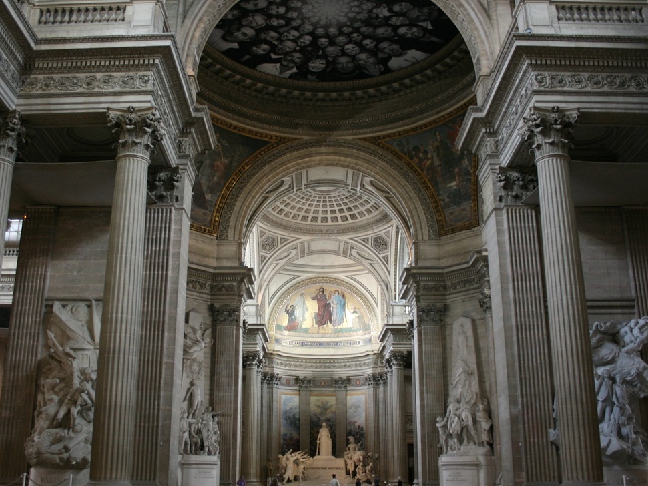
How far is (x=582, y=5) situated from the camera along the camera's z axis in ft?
46.4

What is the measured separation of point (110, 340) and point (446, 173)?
18826 millimetres

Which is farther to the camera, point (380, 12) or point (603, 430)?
point (380, 12)

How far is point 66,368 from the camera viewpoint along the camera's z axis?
14651 millimetres

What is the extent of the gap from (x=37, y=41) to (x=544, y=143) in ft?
32.1

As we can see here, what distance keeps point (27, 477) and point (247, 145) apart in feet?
56.6

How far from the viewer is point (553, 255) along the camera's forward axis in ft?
41.5

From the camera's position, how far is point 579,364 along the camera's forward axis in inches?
471

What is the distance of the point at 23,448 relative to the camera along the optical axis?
14.5 meters

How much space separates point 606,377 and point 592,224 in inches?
146

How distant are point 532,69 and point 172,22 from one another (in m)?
8.32

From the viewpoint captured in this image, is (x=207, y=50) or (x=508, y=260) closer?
(x=508, y=260)

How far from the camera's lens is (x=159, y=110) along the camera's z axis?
13.8 m

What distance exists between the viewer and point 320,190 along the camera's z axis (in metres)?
36.6

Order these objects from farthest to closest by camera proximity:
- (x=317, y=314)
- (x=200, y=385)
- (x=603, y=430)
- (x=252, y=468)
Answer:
(x=317, y=314) > (x=252, y=468) > (x=200, y=385) > (x=603, y=430)

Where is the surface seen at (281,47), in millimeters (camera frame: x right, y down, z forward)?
(-1618, -7383, 26849)

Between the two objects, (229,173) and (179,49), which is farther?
(229,173)

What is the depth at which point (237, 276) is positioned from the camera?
27365 mm

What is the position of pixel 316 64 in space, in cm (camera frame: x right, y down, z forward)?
(-29, -704, 2805)

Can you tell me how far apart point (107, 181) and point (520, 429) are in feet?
32.2

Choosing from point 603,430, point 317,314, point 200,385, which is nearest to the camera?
point 603,430

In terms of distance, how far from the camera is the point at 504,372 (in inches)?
566

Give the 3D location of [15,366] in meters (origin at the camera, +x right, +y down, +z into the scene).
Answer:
(-6.54, 2.61, 14.92)
